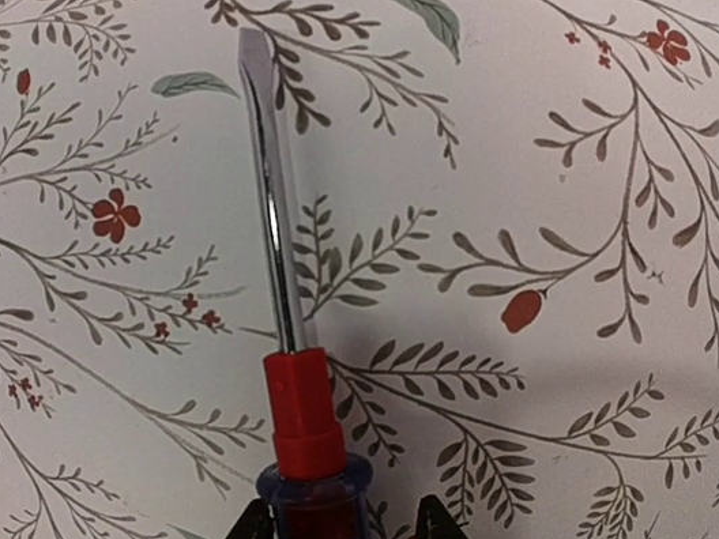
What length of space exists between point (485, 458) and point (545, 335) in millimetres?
31

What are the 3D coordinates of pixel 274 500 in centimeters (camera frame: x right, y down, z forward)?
(-1.6, 4.5, 8.3)

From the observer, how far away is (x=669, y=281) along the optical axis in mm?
101

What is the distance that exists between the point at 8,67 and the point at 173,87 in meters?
0.07

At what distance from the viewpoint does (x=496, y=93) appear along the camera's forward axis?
106 millimetres

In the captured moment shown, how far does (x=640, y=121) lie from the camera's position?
0.341ft

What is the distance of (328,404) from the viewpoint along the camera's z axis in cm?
8.6

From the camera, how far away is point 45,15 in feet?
0.37

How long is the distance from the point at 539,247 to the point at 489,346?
0.03 metres

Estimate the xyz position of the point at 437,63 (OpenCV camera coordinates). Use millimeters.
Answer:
(20, -51, 107)

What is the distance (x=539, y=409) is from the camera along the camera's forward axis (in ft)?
0.33

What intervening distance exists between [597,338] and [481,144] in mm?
53

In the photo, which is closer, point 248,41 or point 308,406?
point 308,406

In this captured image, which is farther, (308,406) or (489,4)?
(489,4)

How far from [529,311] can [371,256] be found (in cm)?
3.8

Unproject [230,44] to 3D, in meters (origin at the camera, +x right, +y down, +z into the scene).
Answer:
(-0.033, -0.059, 0.109)

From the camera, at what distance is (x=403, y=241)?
0.10 m

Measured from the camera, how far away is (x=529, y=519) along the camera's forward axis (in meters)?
0.10

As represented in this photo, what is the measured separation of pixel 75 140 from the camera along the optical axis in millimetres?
108

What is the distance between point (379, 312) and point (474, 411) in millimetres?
32
